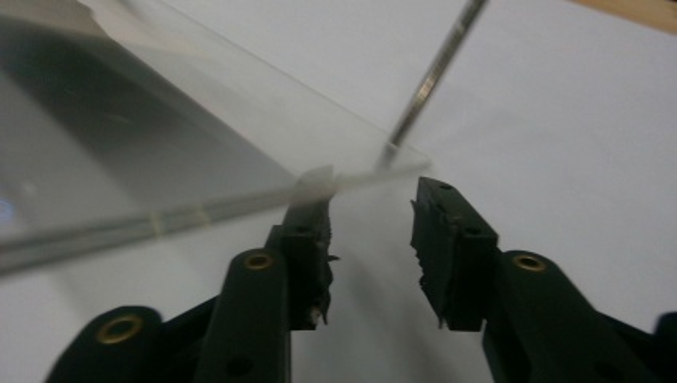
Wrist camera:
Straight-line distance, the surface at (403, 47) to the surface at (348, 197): 4 in.
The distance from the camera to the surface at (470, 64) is 8 in.
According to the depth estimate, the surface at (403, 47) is 8 in from the camera.
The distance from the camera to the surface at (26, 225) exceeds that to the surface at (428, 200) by 2 in.
